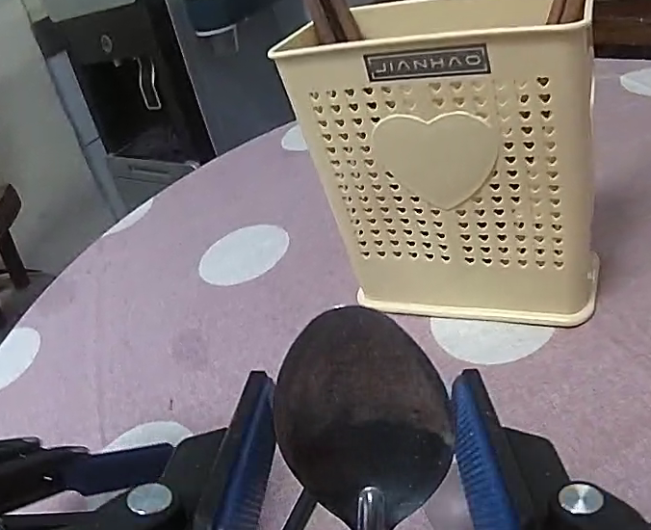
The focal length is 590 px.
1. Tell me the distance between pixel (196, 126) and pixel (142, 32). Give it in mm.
196 millimetres
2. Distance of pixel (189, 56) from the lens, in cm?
94 centimetres
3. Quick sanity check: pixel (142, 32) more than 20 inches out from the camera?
yes
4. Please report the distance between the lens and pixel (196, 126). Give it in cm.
101 centimetres
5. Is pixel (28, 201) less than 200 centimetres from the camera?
yes
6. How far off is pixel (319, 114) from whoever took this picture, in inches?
10 inches
